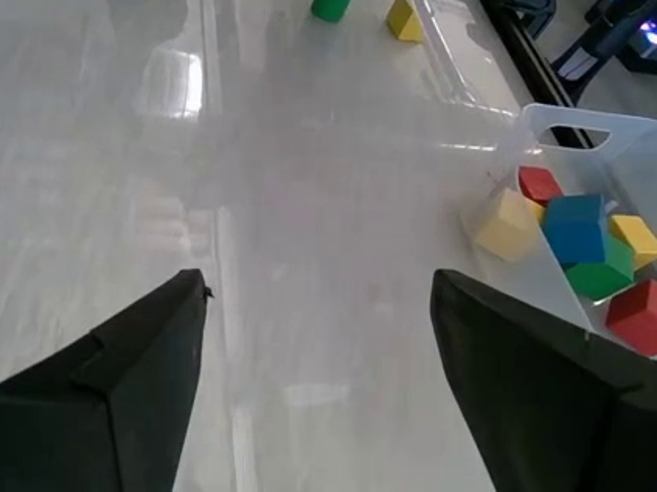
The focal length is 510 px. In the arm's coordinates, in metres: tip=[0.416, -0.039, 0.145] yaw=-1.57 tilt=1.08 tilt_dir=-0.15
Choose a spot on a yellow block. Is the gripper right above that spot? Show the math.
Yellow block: pixel (629, 227)
Going straight down, the gripper lands at: (195, 467)
Gap right in the image ≈ 0.274 m
Gap up in the image ≈ 0.157 m
Image right, in the arm's axes = (cos(yaw), sin(yaw)) = (cos(-1.57), sin(-1.57)) = (0.001, -1.000)
Image up, in the arm's axes = (-sin(yaw), cos(yaw)) = (1.000, 0.001)
Move = gap right × image right + gap up × image up = 0.274 × (0.001, -1.000) + 0.157 × (1.000, 0.001) = (0.157, -0.274) m
New position = tip + move = (0.416, -0.039) + (0.157, -0.274) = (0.573, -0.313) m
Length of the move = √(0.157² + (-0.274)²) = 0.316 m
Lined up (within 0.02 m)? 0.316 ≥ 0.02, so no
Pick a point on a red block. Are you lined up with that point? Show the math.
Red block: pixel (650, 318)
Going straight down, the gripper lands at: (195, 467)
Gap right in the image ≈ 0.260 m
Gap up in the image ≈ 0.090 m
Image right, in the arm's axes = (cos(yaw), sin(yaw)) = (cos(-1.57), sin(-1.57)) = (0.001, -1.000)
Image up, in the arm's axes = (-sin(yaw), cos(yaw)) = (1.000, 0.001)
Move = gap right × image right + gap up × image up = 0.260 × (0.001, -1.000) + 0.090 × (1.000, 0.001) = (0.090, -0.260) m
New position = tip + move = (0.416, -0.039) + (0.090, -0.260) = (0.506, -0.299) m
Length of the move = √(0.090² + (-0.260)²) = 0.275 m
Lined up (within 0.02 m)? 0.275 ≥ 0.02, so no
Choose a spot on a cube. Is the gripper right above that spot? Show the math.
Cube: pixel (573, 225)
Going straight down, the gripper lands at: (195, 467)
Gap right in the image ≈ 0.210 m
Gap up in the image ≈ 0.136 m
Image right, in the arm's axes = (cos(yaw), sin(yaw)) = (cos(-1.57), sin(-1.57)) = (0.001, -1.000)
Image up, in the arm's axes = (-sin(yaw), cos(yaw)) = (1.000, 0.001)
Move = gap right × image right + gap up × image up = 0.210 × (0.001, -1.000) + 0.136 × (1.000, 0.001) = (0.136, -0.210) m
New position = tip + move = (0.416, -0.039) + (0.136, -0.210) = (0.552, -0.249) m
Length of the move = √(0.136² + (-0.210)²) = 0.250 m
Lined up (within 0.02 m)? 0.250 ≥ 0.02, so no
